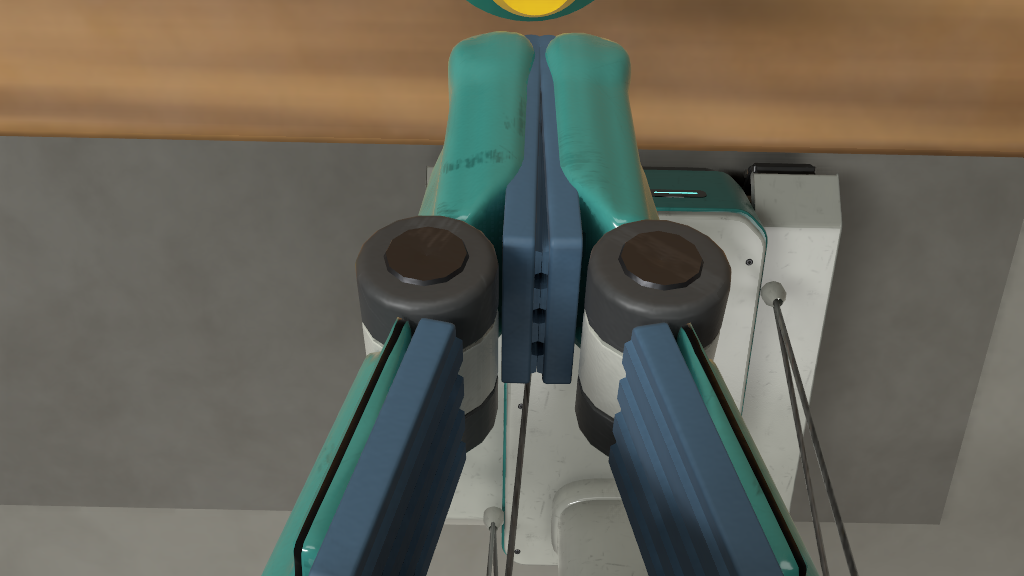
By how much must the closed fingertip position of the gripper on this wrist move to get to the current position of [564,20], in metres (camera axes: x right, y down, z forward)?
(0.017, -0.089, 0.255)

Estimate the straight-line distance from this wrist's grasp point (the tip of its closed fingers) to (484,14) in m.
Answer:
0.271

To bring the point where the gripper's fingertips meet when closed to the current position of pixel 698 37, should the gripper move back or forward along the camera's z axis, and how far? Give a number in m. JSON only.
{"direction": "forward", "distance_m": 0.258}

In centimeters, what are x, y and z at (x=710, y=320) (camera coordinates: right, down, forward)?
(2.0, 0.3, 10.0)

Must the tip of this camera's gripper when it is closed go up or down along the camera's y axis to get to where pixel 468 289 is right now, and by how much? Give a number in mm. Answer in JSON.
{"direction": "down", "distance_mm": 17}

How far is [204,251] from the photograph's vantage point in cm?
137.0

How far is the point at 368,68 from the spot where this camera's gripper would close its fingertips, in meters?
0.281

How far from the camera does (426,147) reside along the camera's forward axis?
51.11 inches

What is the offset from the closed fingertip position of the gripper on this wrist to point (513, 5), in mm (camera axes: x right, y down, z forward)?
(-3, -31, 32)

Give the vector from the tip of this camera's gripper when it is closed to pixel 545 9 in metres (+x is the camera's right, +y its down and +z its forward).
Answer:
(0.002, -0.030, 0.032)

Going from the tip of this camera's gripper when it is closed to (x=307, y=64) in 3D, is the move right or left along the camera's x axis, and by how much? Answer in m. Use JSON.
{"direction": "left", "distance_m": 0.087}

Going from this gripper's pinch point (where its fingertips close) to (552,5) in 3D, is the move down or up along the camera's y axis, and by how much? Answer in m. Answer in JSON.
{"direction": "up", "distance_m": 0.031}

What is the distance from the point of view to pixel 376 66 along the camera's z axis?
15.74 inches

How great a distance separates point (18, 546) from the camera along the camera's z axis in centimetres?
162.2

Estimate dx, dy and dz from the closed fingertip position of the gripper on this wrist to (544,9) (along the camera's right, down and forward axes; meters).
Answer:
(0.002, -0.030, 0.032)

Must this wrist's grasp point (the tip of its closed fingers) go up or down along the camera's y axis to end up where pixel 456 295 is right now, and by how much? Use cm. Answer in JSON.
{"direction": "down", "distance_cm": 1.8}

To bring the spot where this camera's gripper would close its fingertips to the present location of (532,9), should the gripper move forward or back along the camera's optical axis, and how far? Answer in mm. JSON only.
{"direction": "forward", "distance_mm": 32}
